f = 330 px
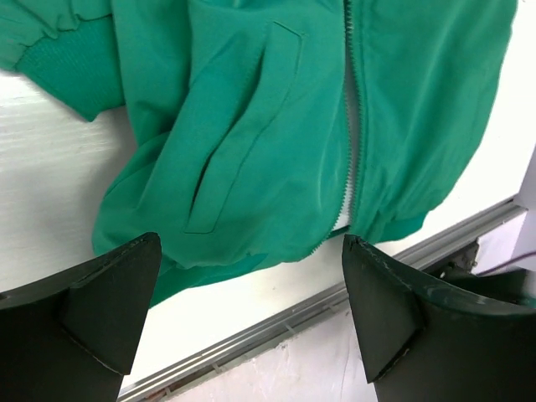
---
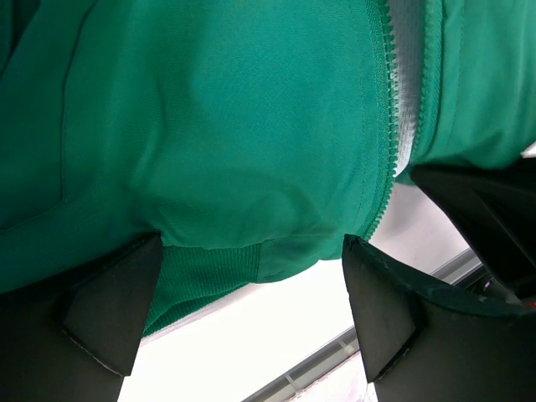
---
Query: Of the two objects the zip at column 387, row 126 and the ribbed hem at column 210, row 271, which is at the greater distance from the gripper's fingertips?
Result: the zip
